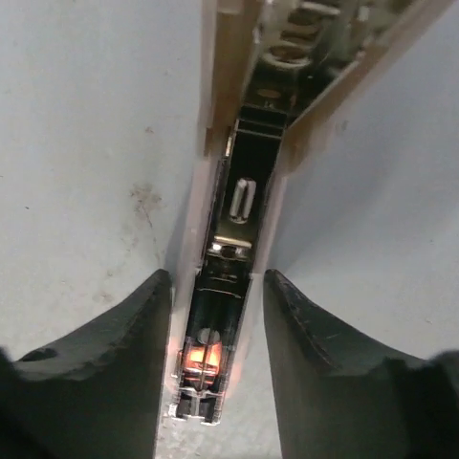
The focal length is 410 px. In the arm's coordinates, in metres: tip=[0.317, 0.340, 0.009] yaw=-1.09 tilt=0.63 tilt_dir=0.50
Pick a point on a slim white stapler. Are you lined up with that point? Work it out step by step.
Slim white stapler: pixel (234, 207)
Where the gripper would land, going straight down: (215, 279)
Error right in the picture ≈ 0.007 m
Error up in the picture ≈ 0.031 m
Picture right, in the arm's axes = (cos(yaw), sin(yaw)) = (cos(-1.09), sin(-1.09)) = (0.462, -0.887)
Picture up, in the arm's axes = (-sin(yaw), cos(yaw)) = (0.887, 0.462)
Move = error right × picture right + error up × picture up = 0.007 × (0.462, -0.887) + 0.031 × (0.887, 0.462) = (0.031, 0.008) m
Target = tip + move = (0.317, 0.340) + (0.031, 0.008) = (0.348, 0.348) m
Distance to move = √(0.031² + 0.008²) = 0.032 m
Lined up (within 0.02 m)? 0.032 ≥ 0.02, so no
